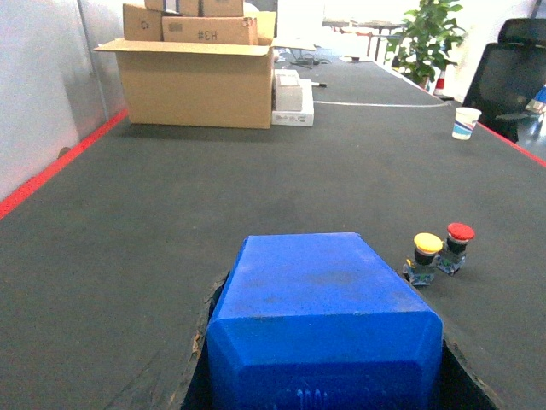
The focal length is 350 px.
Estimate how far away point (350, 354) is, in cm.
6.2
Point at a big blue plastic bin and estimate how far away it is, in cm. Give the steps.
Position in the image: (320, 316)
Edge pixels: (209, 321), (441, 321)
Span in pixels = 441 - 209 = 232 px
True span: about 4.7 cm
Distance = focal length * true span / span in pixels = 350 * 4.7 / 232 = 7.1 cm
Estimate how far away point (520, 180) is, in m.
0.88
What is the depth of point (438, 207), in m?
0.75
